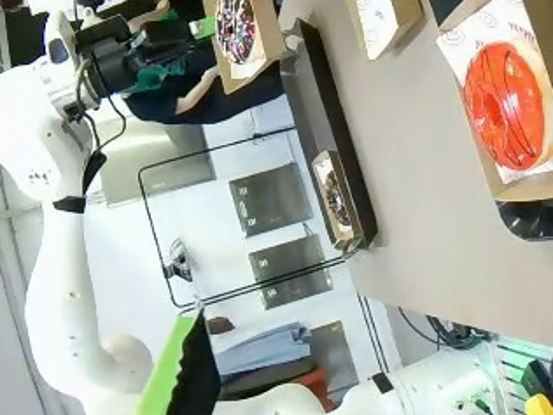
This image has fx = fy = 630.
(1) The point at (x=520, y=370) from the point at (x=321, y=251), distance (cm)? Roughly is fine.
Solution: 375
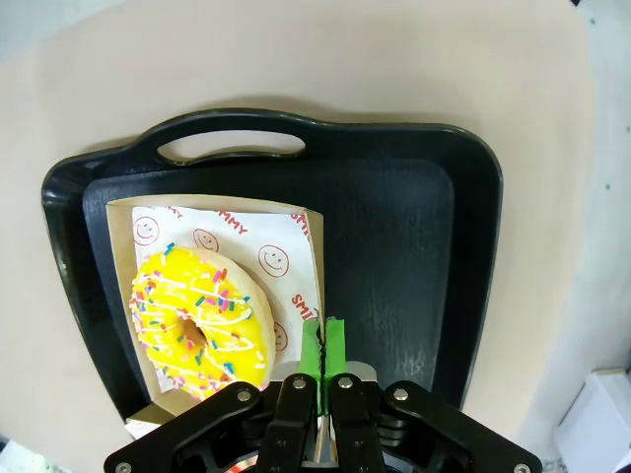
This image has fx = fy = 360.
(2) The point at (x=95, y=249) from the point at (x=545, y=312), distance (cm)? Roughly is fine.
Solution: 33
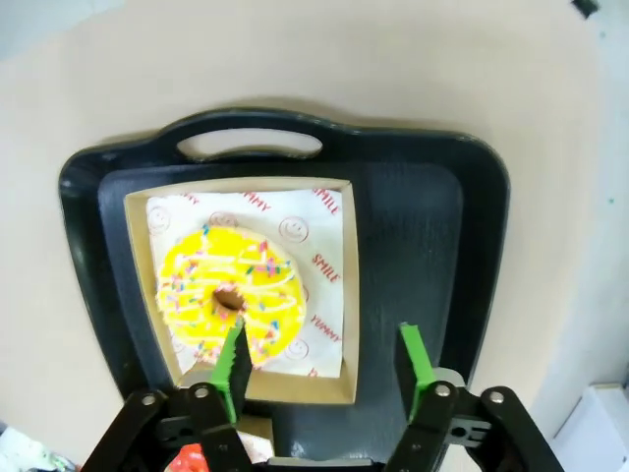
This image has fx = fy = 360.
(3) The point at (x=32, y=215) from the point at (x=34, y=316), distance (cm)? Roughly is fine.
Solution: 13
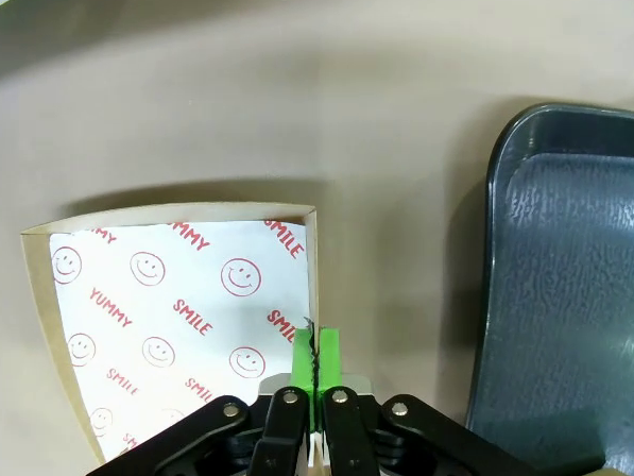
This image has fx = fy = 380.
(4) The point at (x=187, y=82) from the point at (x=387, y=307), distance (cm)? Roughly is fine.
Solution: 13
